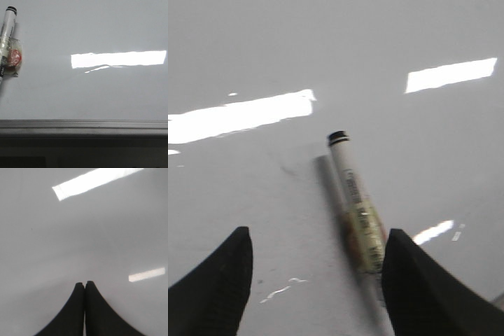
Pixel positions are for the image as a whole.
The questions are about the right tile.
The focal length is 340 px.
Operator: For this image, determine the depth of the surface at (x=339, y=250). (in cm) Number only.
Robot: 25
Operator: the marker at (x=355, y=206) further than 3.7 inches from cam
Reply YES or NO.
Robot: YES
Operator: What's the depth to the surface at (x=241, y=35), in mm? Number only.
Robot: 271
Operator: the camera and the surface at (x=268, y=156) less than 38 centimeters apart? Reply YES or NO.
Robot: YES
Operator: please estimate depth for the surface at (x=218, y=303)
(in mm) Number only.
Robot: 79
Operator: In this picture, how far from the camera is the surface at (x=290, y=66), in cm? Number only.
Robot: 29
